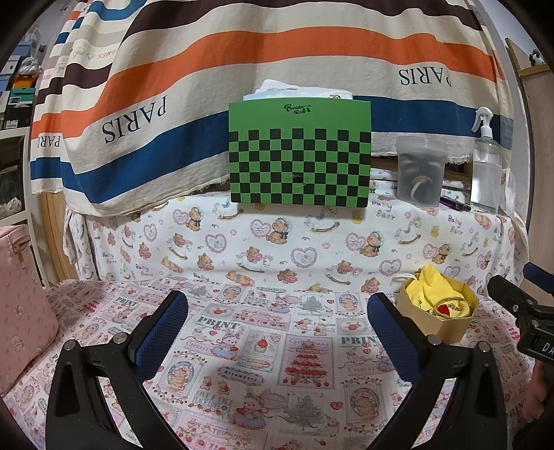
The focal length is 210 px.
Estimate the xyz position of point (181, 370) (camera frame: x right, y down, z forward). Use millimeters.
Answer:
(-94, 139, 163)

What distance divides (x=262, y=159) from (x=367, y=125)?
0.432 feet

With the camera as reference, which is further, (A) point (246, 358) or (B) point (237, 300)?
(B) point (237, 300)

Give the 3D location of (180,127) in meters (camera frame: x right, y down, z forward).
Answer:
(-0.139, -0.152, 0.264)

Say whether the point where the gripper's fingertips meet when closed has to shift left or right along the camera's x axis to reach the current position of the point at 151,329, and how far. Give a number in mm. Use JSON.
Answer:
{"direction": "left", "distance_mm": 51}

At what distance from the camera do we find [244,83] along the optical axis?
0.287m

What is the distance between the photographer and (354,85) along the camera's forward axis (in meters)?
0.283

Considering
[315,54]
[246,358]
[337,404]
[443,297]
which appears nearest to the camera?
[337,404]

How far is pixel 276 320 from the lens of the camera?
0.252 meters

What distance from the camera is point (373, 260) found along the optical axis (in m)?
0.281

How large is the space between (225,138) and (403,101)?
13.06 inches

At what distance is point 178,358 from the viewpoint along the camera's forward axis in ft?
0.586

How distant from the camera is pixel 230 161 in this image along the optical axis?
0.829 feet

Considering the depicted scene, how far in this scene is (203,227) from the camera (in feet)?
1.016

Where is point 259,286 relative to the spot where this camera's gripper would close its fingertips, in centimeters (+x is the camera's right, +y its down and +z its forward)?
(-2.5, 5.3, 19.8)

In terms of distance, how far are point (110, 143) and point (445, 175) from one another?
2.092 ft

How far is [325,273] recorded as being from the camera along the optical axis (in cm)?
30.1

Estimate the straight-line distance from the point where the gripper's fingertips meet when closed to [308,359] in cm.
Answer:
12.1

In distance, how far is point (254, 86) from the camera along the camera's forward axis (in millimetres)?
307

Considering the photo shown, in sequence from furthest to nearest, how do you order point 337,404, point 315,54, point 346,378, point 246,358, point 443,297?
point 315,54, point 443,297, point 246,358, point 346,378, point 337,404

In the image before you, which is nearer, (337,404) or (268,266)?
(337,404)

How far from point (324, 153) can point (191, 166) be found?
0.656ft

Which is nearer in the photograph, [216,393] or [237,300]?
[216,393]

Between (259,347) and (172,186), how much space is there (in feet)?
0.869

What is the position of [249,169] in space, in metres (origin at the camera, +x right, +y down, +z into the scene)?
(-0.033, -0.076, 0.252)

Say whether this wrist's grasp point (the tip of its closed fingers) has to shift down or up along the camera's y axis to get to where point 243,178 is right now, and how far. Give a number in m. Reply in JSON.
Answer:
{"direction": "up", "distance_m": 0.101}

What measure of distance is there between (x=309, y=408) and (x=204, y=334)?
14.3 centimetres
